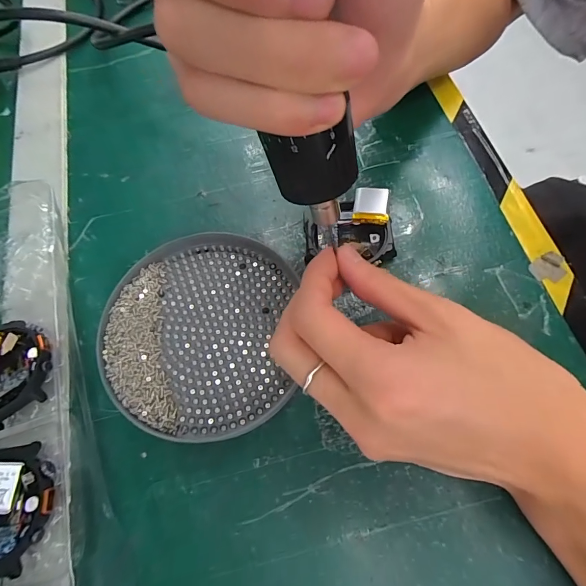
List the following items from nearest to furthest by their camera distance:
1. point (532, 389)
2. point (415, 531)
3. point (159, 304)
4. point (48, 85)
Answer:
point (532, 389) → point (415, 531) → point (159, 304) → point (48, 85)

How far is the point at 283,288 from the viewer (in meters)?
0.209

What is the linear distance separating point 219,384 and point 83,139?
223mm

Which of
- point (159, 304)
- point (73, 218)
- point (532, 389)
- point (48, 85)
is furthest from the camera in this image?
point (48, 85)

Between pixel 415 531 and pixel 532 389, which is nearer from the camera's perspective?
pixel 532 389

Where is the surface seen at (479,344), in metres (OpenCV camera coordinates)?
(0.075, 0.021, 0.143)

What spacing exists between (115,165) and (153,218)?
6.0 cm

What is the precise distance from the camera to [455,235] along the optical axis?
0.744 feet

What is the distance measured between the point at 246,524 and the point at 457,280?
175 mm

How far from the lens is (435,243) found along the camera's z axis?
0.738 ft

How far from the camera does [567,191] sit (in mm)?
414

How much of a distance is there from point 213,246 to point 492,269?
17.1 centimetres

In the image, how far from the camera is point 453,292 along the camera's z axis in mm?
211

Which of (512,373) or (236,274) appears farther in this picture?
(236,274)

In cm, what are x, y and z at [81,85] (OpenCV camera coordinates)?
(-17.8, -17.4, 30.1)

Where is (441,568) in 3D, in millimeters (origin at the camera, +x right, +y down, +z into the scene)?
(67, 125, 162)

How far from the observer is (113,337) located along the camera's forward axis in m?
0.194

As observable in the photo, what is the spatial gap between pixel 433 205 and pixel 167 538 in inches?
9.56

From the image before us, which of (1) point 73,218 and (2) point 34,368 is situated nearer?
(2) point 34,368

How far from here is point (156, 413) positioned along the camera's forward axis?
7.17 inches

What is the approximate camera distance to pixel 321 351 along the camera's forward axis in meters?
0.141

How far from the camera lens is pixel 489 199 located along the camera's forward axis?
23.5 cm

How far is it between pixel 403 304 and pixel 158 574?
173 mm
